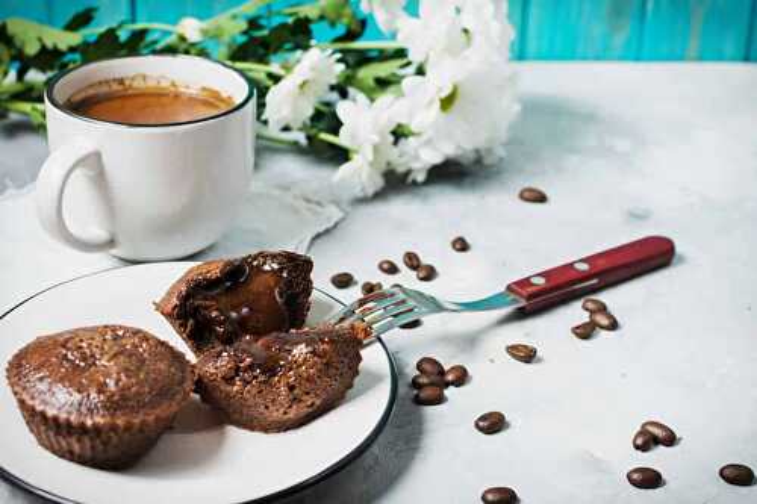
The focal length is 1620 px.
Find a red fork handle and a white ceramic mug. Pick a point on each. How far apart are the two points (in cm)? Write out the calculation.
Red fork handle: at (592, 273), depth ≈ 70.7 cm
White ceramic mug: at (146, 165), depth ≈ 67.5 cm
Gap across the image ≈ 19.5 cm
Depth gap = 70.7 - 67.5 = 3.2 cm
Straight-line distance = √(gap across the image² + depth gap²) = √(19.5² + 3.2²) = 19.8 cm
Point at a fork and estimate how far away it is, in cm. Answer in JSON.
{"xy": [515, 291], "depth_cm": 69.0}
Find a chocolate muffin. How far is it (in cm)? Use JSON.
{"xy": [99, 392], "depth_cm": 55.5}
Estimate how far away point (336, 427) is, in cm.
58.4
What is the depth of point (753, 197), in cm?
81.4
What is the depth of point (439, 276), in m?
0.727
